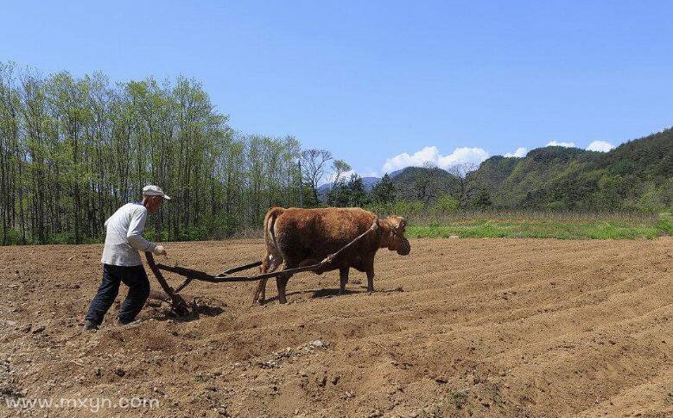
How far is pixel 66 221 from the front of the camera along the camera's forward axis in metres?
31.8

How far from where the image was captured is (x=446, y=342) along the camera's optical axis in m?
5.21

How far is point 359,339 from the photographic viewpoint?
5289 mm

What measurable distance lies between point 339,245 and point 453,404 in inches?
185

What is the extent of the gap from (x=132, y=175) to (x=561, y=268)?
2904 centimetres

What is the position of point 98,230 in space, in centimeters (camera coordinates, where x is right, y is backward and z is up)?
(-1642, -3133, -146)

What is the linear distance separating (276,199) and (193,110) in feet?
64.7

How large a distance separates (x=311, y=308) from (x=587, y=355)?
3.59 m

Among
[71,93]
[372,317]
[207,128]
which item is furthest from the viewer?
[207,128]

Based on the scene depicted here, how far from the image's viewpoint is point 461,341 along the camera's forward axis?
17.3ft

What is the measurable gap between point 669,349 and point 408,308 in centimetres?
325

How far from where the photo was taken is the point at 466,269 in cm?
1198

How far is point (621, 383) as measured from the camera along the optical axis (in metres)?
4.63

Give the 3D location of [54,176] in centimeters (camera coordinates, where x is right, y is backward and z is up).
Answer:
(-1784, -2881, 205)

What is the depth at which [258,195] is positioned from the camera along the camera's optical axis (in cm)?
4941

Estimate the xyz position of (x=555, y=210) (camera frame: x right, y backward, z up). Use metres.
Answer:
(28.36, -59.03, -0.17)

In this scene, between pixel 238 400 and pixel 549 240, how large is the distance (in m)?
21.2

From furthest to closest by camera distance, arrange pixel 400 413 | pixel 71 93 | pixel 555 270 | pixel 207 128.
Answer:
pixel 207 128, pixel 71 93, pixel 555 270, pixel 400 413

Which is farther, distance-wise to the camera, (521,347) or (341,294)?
(341,294)

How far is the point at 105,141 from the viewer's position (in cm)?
3097

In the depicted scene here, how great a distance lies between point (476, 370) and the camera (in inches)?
178

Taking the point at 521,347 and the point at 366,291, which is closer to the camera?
the point at 521,347
